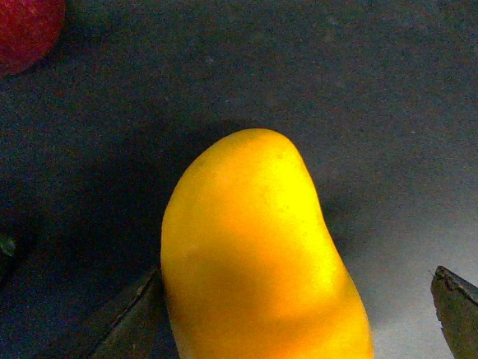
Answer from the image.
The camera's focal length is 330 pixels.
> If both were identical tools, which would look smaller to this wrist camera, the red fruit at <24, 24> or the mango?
The red fruit
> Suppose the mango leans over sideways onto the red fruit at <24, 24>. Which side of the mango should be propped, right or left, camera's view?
Left
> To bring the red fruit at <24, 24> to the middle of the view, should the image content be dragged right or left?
Right
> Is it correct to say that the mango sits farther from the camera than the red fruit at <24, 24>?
No
